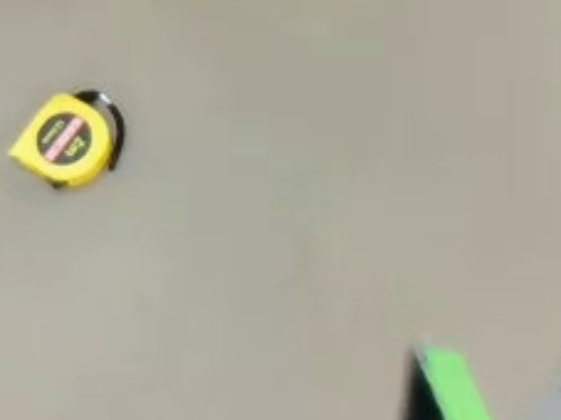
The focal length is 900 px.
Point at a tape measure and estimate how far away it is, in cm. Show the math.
Location: (70, 139)
Endpoints: (46, 179), (105, 97)
Size in pixels = sqrt((105 - 46)**2 + (179 - 97)**2) = 101 px
Real size ~ 7.2 cm
Distance from the camera = focal length * real size / size in pixels = 900 * 7.2 / 101 = 64.2 cm
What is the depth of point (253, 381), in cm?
56.6
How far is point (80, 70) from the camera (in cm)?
66.0
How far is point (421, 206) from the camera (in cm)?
60.5
